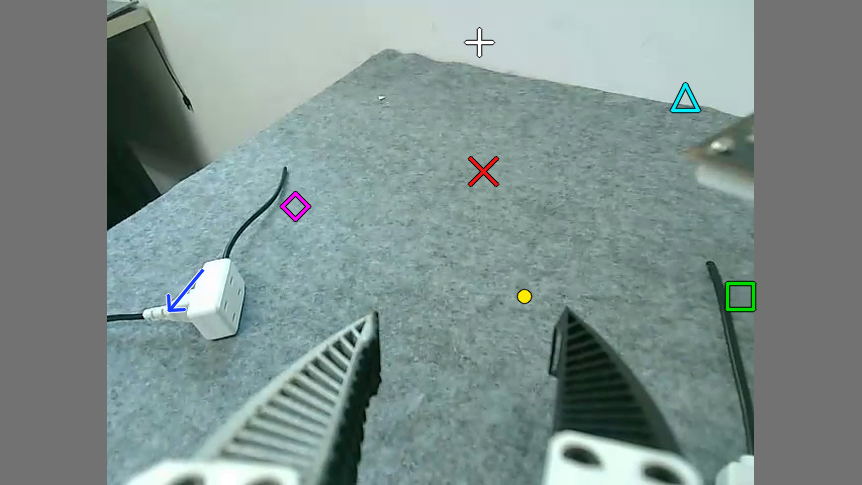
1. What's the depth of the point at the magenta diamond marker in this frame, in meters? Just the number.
0.374
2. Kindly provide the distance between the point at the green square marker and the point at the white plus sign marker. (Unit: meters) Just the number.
0.363
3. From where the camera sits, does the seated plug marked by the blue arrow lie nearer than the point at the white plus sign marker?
yes
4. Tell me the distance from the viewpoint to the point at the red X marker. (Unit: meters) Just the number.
0.379
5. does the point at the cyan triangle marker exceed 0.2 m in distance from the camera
yes
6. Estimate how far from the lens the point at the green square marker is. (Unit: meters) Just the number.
0.274
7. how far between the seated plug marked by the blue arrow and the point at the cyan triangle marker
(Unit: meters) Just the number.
0.448
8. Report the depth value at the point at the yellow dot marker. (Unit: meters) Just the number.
0.289
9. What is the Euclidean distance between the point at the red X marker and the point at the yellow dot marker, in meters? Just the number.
0.131
